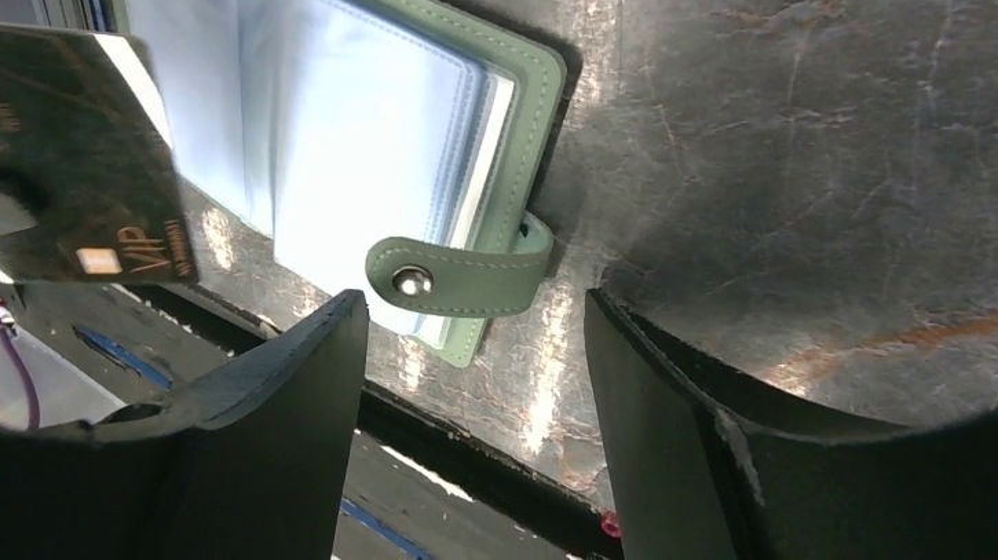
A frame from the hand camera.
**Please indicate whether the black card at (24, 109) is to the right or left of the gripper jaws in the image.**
Left

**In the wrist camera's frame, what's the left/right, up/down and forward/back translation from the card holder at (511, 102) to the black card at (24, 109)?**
Left by 10.9 cm, down by 0.2 cm, back by 0.3 cm

